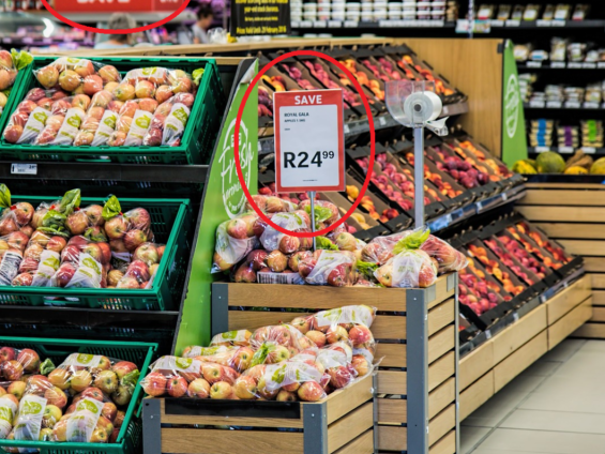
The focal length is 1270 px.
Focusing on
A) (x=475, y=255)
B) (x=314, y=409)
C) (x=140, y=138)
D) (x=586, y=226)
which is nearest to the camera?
(x=314, y=409)

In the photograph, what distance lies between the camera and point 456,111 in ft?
22.8

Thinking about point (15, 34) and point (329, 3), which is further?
point (15, 34)

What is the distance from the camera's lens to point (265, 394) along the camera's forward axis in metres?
3.23

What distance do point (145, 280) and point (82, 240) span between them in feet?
0.75

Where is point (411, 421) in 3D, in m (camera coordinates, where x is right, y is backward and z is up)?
(0.32, -3.74, -0.56)

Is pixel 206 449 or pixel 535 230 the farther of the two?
pixel 535 230

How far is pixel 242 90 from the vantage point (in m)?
3.99

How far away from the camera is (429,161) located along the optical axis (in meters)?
6.30

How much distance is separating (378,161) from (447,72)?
1541 millimetres

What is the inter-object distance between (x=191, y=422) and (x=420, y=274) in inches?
36.5

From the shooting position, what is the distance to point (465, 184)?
638 cm

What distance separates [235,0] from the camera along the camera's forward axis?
243 inches

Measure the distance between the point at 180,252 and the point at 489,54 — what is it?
12.5 feet

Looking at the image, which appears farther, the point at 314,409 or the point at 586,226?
the point at 586,226

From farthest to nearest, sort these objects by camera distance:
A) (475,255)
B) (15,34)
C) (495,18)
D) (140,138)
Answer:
(15,34), (495,18), (475,255), (140,138)

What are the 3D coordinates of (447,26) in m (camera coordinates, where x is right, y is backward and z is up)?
(1.15, -10.17, 1.60)

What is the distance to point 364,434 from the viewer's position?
140 inches

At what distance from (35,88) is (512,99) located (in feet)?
13.0

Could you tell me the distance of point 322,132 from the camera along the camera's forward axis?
384 cm

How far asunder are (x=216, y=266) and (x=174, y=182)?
0.32m

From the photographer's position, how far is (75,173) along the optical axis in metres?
3.76

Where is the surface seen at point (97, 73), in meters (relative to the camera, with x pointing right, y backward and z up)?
(-0.66, -4.04, 0.50)
